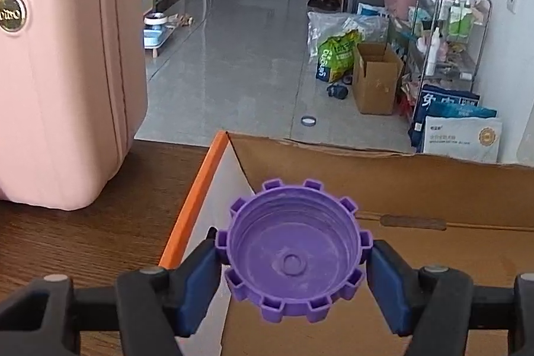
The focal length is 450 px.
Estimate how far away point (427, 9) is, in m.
1.847
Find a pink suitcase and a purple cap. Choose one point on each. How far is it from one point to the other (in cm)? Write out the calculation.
Pink suitcase: pixel (13, 15), depth ≈ 23.2 cm
Purple cap: pixel (293, 245), depth ≈ 15.2 cm
Difference across the image ≈ 21.2 cm
Depth difference = 23.2 - 15.2 = 8.0 cm
Distance = sqrt(difference across the image^2 + depth difference^2) = sqrt(21.2^2 + 8.0^2) = 22.7 cm
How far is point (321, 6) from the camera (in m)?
3.553
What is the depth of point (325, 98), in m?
2.294
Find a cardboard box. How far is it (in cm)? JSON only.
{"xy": [379, 69], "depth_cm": 204.3}
